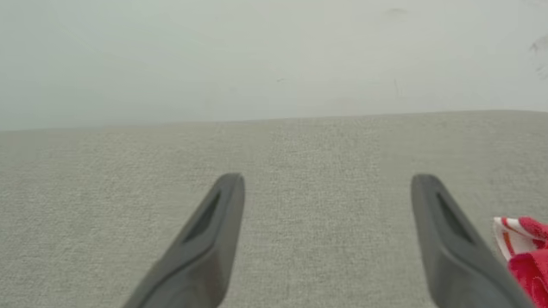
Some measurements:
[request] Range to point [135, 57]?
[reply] 61.0 centimetres
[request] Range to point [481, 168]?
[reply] 34.3 centimetres
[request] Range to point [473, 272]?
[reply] 7.5 centimetres
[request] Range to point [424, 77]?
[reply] 58.5 centimetres
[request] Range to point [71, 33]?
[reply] 60.0 centimetres
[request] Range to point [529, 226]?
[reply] 23.8 centimetres
